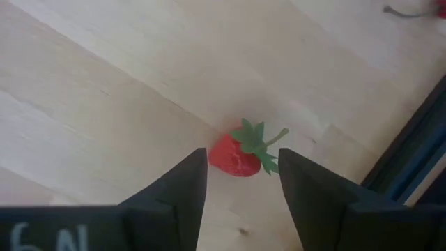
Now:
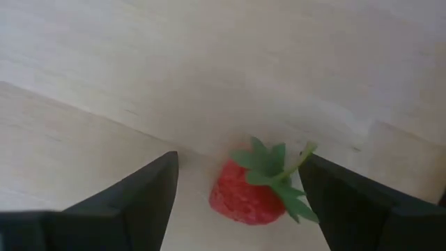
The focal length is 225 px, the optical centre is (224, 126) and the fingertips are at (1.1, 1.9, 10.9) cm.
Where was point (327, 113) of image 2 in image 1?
[299, 111]
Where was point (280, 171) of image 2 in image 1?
[261, 143]
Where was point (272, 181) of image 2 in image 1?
[256, 150]
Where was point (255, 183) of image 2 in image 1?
[246, 152]
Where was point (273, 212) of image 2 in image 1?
[254, 166]
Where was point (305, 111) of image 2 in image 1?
[284, 106]
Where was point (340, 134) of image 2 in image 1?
[305, 128]
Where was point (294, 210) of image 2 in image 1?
[268, 167]
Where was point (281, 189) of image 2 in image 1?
[261, 154]
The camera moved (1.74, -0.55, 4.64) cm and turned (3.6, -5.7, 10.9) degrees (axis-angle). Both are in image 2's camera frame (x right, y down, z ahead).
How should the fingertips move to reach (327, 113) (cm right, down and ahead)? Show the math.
Match in image 1: (299, 111)
Lens distortion: small
Corrected for the turn = (299, 111) rotated by (-3.6, 5.7, -10.9) degrees = (321, 108)
Disparity in x = 321 - 327 = -6 px, too small to triangulate
Estimated depth ≈ 12.4 cm
Right of the camera = (x - centre x) * depth / focal length = (327 - 224) * 12.4 / 225 = 5.7 cm
Down from the camera = (y - centre y) * depth / focal length = (113 - 126) * 12.4 / 225 = -0.7 cm
Offset = (right, down, depth) - fingertips = (5.7, -0.7, 12.4) - (1.1, 1.9, 10.9) = (4.6, -2.6, 1.5) cm
Between the fingers? no
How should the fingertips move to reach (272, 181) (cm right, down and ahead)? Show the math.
Match in image 1: (256, 150)
Lens distortion: small
Corrected for the turn = (256, 150) rotated by (-3.6, 5.7, -10.9) degrees = (285, 156)
Disparity in y = 156 - 181 = -25 px
Pixels from centre = 156 - 126 = 30 px
Depth = (focal length * move down - pixels from centre * move ahead) / disparity = (225 * (-0.55) - 30 * 4.64) / (-25) = (-123.75 - 139.2) / (-25) = -262.95 / (-25) = 10.5 cm
Right of the camera = (x - centre x) * depth / focal length = (272 - 224) * 10.5 / 225 = 2.2 cm
Down from the camera = (y - centre y) * depth / focal length = (181 - 126) * 10.5 / 225 = 2.6 cm
Offset = (right, down, depth) - fingertips = (2.2, 2.6, 10.5) - (1.1, 1.9, 10.9) = (1.1, 0.7, -0.4) cm
Between the fingers? yes
